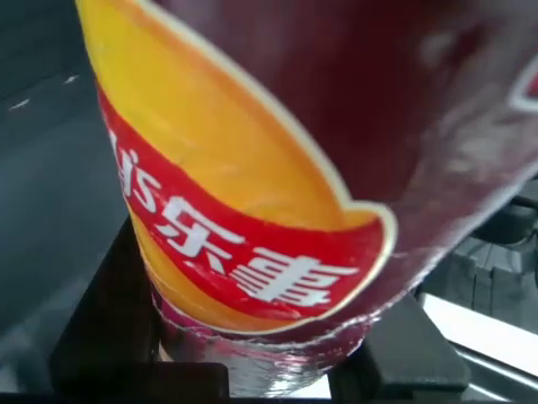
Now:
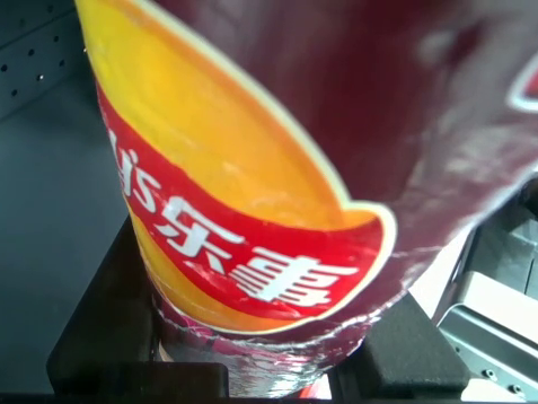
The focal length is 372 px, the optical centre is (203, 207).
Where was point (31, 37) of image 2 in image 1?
[79, 67]
